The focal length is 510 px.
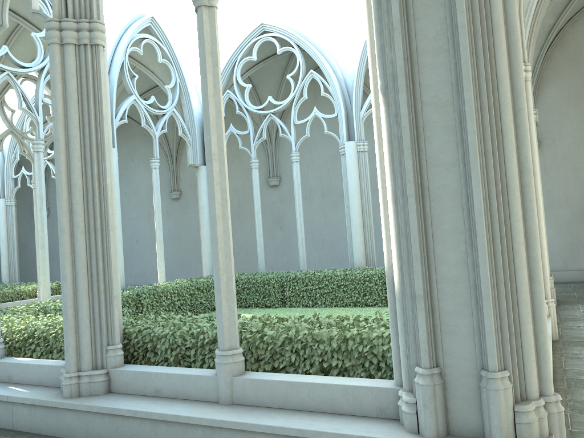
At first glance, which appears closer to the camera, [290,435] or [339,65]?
[290,435]

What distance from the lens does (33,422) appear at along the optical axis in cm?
498

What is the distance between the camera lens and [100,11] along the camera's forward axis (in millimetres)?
5228

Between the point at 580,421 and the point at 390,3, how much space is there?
147 inches

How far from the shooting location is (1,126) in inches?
782

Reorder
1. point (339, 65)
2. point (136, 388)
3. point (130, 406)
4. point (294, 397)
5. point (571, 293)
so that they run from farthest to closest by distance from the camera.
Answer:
point (339, 65)
point (571, 293)
point (136, 388)
point (130, 406)
point (294, 397)

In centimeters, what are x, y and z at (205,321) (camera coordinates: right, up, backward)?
(-97, -115, -569)

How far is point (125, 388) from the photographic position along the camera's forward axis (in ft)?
15.8

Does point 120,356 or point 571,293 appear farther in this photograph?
point 571,293

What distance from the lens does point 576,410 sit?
4514 millimetres

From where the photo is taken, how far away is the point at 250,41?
1421 cm

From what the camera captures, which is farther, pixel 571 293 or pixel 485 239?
pixel 571 293

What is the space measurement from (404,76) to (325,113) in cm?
1460

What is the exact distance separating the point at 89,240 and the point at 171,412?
1.90 metres

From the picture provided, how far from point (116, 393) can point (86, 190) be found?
78.8 inches

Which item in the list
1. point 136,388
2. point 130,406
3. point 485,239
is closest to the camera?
point 485,239

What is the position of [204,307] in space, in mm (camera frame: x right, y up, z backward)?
(-2202, -2217, -12724)

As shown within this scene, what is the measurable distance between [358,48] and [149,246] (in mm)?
12402

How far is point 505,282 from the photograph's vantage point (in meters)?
3.19

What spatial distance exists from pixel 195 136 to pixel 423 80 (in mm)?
11529

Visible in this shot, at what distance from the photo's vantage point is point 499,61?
10.8 feet

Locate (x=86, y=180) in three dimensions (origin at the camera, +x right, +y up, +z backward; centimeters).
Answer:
(-204, 38, -504)

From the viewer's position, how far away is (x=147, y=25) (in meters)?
13.0
